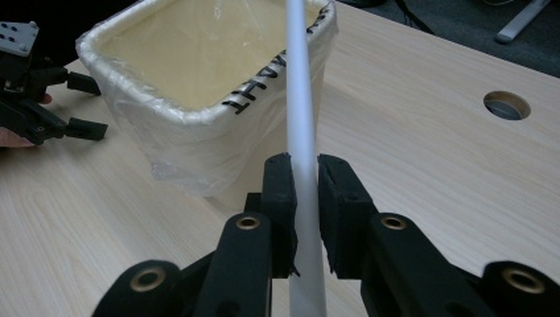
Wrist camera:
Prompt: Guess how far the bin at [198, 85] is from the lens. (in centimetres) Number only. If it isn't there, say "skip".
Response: 34.1

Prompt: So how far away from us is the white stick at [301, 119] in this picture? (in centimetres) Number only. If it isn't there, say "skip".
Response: 12.4

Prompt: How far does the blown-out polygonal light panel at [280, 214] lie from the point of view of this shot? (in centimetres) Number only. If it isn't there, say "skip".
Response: skip

